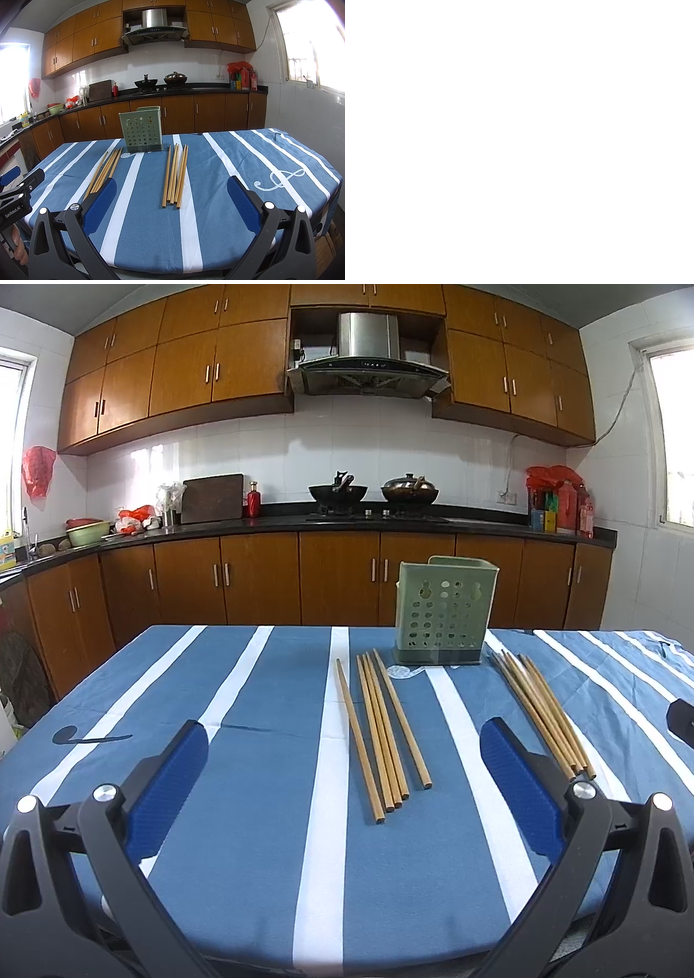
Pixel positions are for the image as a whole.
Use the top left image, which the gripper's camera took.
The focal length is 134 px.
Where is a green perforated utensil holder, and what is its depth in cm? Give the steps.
Pixel: (141, 133)
Endpoints: (122, 132), (161, 128)
Span in the image = sqrt((161 - 122)**2 + (132 - 128)**2) = 39 px
Actual span ~ 13.0 cm
Distance = focal length * actual span / span in the image = 134 * 13.0 / 39 = 44.7 cm
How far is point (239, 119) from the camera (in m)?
1.646
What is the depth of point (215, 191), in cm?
25.9
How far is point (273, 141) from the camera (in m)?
0.452
